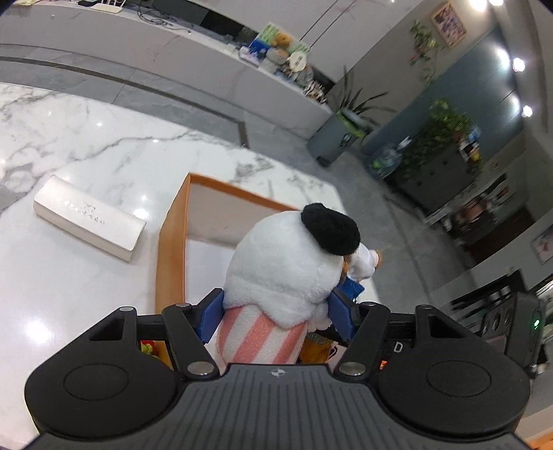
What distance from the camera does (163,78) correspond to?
1.283 metres

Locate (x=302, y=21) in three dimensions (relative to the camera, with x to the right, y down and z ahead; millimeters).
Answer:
(173, -1443, 1338)

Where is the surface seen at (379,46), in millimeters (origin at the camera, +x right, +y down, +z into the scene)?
(815, -1467, 1547)

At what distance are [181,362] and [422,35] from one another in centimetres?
250.0

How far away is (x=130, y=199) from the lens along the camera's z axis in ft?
1.069

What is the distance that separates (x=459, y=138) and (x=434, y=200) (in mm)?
999

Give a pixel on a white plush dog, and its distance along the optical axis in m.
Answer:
(283, 263), 0.126 m

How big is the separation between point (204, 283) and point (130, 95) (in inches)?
48.71

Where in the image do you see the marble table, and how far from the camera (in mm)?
[86,138], 318 mm

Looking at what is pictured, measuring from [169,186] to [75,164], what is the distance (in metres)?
0.163

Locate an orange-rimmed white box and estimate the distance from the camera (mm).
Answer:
(173, 242), 254 mm

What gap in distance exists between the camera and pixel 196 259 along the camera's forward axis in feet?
1.127

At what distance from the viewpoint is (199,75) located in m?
1.345

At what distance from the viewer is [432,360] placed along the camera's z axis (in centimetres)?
5.6

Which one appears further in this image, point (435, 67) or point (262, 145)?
point (435, 67)

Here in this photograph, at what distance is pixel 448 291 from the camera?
236.2 cm

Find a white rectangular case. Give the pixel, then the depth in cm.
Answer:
(90, 218), 24.4 cm

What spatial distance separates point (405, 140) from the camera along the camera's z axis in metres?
2.330

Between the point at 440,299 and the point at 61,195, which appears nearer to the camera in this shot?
the point at 61,195

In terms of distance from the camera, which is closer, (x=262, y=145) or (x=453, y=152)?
(x=262, y=145)

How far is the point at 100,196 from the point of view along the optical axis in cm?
29.4
